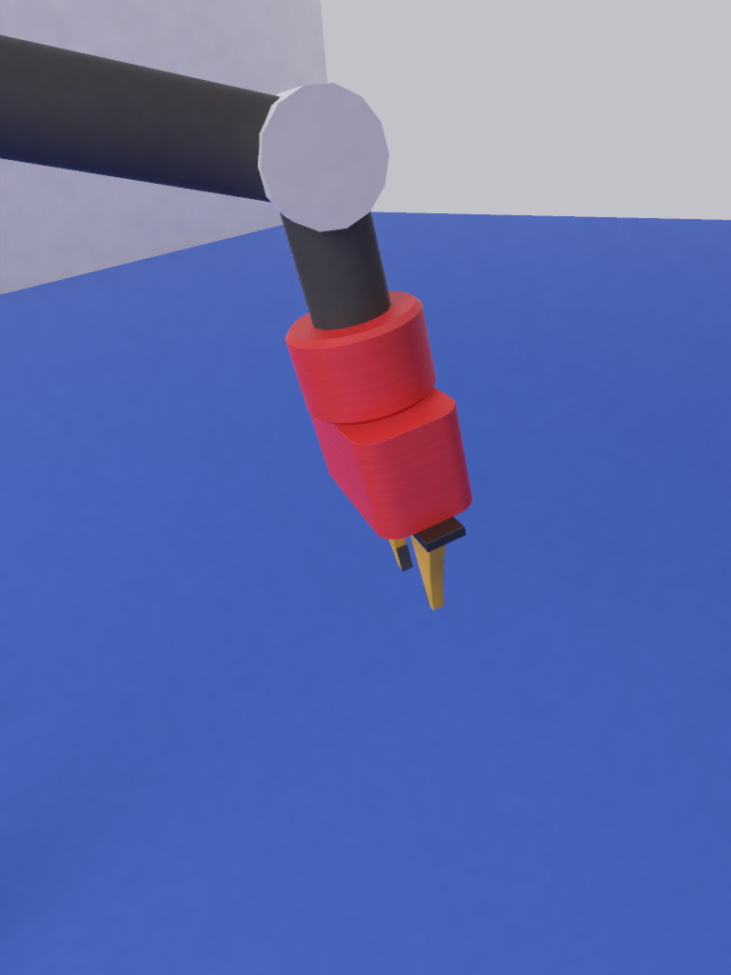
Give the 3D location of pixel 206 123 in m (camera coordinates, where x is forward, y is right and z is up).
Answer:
(0.233, -0.061, 0.138)

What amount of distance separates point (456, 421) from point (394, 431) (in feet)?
0.106

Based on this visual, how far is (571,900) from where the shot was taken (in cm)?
54.4

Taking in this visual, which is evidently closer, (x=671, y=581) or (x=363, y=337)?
(x=363, y=337)

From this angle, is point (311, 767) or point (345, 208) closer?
point (345, 208)

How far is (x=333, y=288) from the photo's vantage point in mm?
277

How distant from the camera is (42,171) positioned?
9.583 ft

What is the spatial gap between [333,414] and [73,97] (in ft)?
0.519

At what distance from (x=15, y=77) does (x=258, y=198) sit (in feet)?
0.302

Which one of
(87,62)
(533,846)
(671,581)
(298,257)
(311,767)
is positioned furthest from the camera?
(671,581)

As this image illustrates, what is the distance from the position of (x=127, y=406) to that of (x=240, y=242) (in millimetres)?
2485

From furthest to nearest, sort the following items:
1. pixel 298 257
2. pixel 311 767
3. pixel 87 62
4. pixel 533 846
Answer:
pixel 311 767, pixel 533 846, pixel 298 257, pixel 87 62

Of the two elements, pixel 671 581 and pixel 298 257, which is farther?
pixel 671 581

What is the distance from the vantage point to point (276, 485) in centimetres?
120.2

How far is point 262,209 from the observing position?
4063 mm

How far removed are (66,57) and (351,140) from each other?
0.105 m

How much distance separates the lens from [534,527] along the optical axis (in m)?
1.023

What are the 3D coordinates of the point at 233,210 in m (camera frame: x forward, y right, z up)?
(3.878, -0.835, 1.752)

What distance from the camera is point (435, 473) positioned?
0.982ft

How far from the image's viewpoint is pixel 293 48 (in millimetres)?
3929

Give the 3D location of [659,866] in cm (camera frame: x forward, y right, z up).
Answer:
(56.2, 27.0, -34.9)

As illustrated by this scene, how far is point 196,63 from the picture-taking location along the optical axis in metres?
3.416
